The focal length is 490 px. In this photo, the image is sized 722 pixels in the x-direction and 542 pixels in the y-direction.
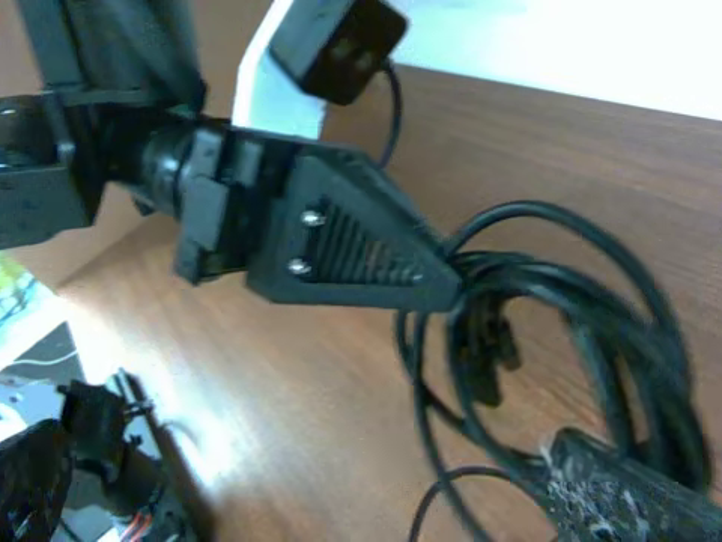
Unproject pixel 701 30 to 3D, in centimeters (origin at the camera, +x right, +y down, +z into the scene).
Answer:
(37.4, -26.5, 57.4)

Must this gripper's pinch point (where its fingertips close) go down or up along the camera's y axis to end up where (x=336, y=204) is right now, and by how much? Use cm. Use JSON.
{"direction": "up", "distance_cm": 6.1}

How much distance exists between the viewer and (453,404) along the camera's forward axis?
1.571ft

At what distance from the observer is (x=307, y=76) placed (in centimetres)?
18.3

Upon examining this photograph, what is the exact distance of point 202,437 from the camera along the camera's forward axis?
54.1 cm

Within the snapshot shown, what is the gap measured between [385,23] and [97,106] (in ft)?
0.49

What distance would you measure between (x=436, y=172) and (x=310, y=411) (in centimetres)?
39.9

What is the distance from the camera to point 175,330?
0.68m

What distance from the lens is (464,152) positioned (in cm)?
74.2

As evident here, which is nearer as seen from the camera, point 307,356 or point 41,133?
point 41,133

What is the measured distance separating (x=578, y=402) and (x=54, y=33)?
18.11 inches

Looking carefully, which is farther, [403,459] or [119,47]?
[403,459]

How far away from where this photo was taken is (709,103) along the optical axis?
618 millimetres

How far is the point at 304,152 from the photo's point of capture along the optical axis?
0.19 meters

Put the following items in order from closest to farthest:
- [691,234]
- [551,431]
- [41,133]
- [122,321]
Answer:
1. [41,133]
2. [551,431]
3. [691,234]
4. [122,321]

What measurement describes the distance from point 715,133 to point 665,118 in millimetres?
62

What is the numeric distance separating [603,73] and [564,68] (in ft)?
0.19

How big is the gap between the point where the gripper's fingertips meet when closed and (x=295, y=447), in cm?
43.3

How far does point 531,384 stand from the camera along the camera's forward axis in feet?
1.54

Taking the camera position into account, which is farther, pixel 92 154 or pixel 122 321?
pixel 122 321

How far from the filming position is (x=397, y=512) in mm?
426

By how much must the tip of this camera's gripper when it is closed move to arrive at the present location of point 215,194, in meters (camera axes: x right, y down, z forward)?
(-0.045, -0.063, 0.085)

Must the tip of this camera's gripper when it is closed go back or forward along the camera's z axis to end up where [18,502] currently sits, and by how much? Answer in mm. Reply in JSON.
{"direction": "back", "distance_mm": 21}

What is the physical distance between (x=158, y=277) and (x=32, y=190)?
59.0 cm

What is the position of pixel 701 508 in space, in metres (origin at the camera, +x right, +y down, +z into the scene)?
(0.044, 0.031, 0.068)

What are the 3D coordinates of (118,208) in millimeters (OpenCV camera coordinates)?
(-462, -119, 885)

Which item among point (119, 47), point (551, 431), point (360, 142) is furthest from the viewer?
point (360, 142)
